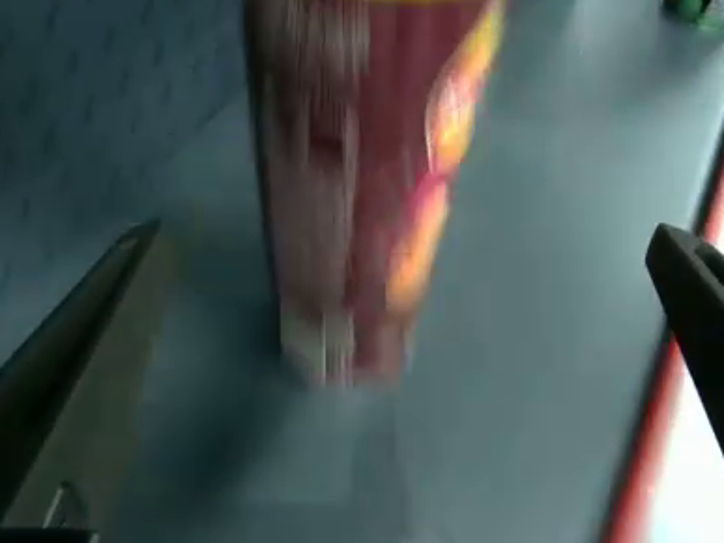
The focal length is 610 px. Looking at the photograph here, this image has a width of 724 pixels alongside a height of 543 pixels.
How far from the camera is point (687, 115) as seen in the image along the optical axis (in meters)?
0.419

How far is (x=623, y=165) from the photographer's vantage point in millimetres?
384

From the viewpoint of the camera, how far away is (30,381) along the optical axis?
0.274 feet

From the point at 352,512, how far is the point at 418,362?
0.249 feet

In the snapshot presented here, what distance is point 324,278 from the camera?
21.5 centimetres

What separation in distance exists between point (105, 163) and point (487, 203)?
212 millimetres

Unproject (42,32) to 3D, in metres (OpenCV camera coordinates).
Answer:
(-0.137, -0.102, 0.264)

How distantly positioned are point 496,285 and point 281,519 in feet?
0.516

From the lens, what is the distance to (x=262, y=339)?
30.2 centimetres

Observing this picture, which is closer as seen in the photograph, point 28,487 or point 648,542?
point 28,487

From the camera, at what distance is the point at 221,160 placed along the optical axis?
1.223 feet

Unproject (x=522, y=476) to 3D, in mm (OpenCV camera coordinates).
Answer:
(70, 89, 266)

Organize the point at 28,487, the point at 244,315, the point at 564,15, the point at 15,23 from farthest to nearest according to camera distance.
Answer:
1. the point at 564,15
2. the point at 244,315
3. the point at 15,23
4. the point at 28,487

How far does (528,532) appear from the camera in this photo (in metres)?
0.253

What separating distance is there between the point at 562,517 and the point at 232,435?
145 mm

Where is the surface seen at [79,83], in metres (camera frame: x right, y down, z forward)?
(-0.134, -0.089, 0.294)

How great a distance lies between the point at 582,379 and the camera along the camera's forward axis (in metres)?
0.294

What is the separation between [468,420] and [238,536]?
11.1 centimetres

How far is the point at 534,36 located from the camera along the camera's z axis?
0.471 metres

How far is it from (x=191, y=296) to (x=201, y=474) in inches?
3.59

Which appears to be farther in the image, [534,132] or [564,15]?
[564,15]

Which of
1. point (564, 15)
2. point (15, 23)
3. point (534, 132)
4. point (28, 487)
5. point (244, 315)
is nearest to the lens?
point (28, 487)

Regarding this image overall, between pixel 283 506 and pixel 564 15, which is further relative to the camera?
pixel 564 15
